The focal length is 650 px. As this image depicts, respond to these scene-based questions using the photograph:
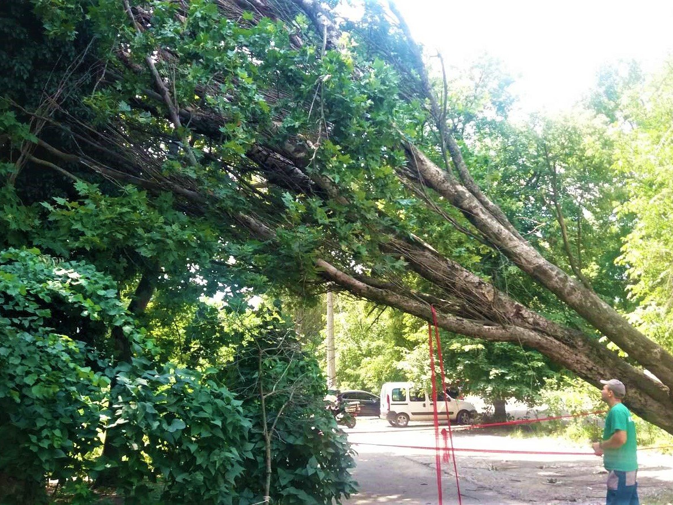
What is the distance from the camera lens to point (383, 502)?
32.2 feet

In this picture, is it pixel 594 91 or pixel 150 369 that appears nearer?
pixel 150 369

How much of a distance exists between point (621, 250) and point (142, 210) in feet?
37.9

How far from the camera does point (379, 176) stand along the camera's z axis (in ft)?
26.7

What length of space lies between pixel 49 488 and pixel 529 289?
13.2m

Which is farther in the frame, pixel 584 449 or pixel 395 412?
pixel 395 412

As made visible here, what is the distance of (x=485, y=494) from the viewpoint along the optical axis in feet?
34.4

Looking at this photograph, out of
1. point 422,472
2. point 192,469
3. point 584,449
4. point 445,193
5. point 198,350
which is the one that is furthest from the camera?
point 584,449

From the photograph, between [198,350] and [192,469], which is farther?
[198,350]

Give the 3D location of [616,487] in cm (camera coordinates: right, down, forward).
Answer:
(268, 225, 626)

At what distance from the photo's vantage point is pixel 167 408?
5.76 metres

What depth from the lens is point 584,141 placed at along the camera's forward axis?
18.0 meters

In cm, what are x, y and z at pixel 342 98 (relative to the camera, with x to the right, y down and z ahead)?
(8, -188, 798)

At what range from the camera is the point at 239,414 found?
21.1ft

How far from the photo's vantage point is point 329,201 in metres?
8.05

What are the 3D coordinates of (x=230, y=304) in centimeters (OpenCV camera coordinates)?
(-119, 58, 735)

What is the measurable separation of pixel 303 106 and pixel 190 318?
120 inches

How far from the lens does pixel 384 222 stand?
27.3 feet

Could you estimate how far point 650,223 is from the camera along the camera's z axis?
13587 mm

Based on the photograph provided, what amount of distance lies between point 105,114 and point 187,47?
138 centimetres

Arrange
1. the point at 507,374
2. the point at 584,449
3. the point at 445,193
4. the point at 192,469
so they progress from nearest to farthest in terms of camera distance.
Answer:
the point at 192,469, the point at 445,193, the point at 584,449, the point at 507,374

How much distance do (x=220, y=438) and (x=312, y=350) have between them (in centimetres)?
197

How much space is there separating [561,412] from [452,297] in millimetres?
13639
